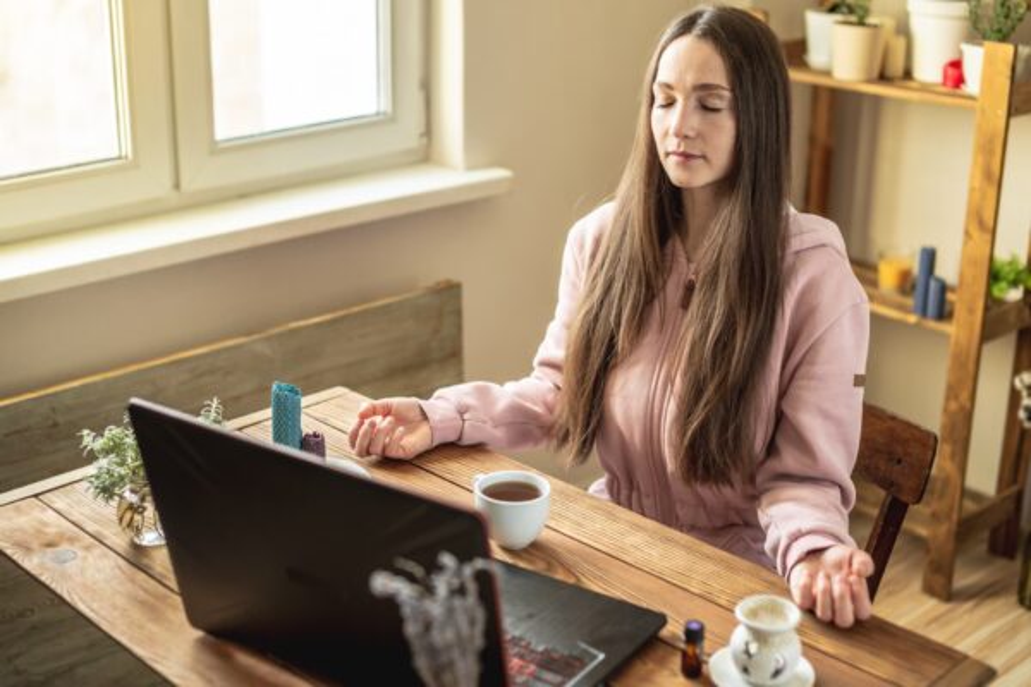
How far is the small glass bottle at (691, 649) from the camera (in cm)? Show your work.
Edges: (694, 619), (691, 679)
Real size ≈ 5.9 cm
Apparent size = √((694 − 691)² + (679 − 619)²) = 60 px
Focal length ≈ 1430 px
Depth = focal length × real size / apparent size = 1430 × 5.9 / 60 = 140.6 cm
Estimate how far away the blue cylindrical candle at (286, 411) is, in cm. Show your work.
Edges: (286, 382), (287, 447)
Real size ≈ 8.0 cm
Apparent size = √((287 − 286)² + (447 − 382)²) = 65 px
Depth = focal length × real size / apparent size = 1430 × 8.0 / 65 = 176.0 cm
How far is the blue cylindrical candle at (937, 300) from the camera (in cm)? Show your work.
Edges: (939, 276), (934, 320)
Real size ≈ 9.4 cm
Apparent size = √((939 − 934)² + (320 − 276)²) = 44 px
Depth = focal length × real size / apparent size = 1430 × 9.4 / 44 = 305.5 cm
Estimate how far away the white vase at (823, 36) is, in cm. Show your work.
Edges: (821, 10), (812, 69)
Real size ≈ 13.3 cm
Apparent size = √((821 − 812)² + (69 − 10)²) = 60 px
Depth = focal length × real size / apparent size = 1430 × 13.3 / 60 = 317.0 cm
